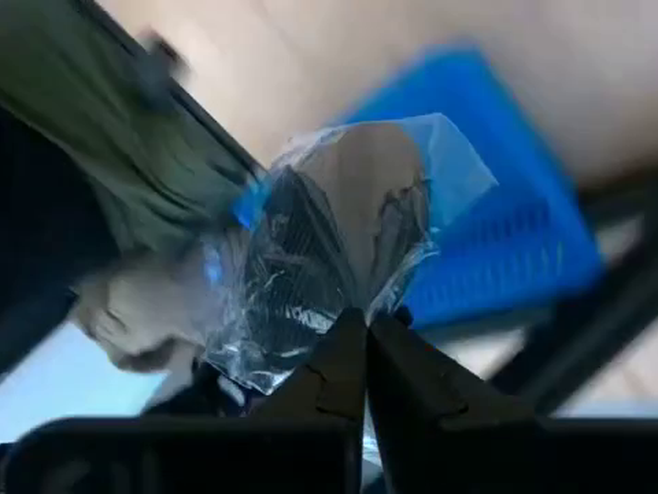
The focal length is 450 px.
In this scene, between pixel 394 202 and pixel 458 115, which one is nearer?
pixel 394 202

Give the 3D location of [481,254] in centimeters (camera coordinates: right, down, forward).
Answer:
(7.7, 0.4, 22.9)

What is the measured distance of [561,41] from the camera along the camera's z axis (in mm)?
183

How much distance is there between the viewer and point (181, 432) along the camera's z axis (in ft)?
0.115

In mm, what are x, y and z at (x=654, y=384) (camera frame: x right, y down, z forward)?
(215, 91, 299)

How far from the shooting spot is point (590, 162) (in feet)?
0.700

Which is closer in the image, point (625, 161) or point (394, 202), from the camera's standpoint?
point (394, 202)

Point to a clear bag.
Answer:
(336, 239)

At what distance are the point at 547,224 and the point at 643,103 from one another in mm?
60

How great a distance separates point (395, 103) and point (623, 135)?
0.327 ft

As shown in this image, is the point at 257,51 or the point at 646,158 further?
the point at 257,51

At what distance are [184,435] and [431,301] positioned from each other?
0.243 meters

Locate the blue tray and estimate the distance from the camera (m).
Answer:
(494, 233), 0.220 m

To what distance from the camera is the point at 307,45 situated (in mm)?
235

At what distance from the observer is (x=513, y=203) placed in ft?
0.674

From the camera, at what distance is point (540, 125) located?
21.1 cm

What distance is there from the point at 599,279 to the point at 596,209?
0.109 ft

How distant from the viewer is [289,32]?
0.234m

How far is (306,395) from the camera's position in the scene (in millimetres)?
64
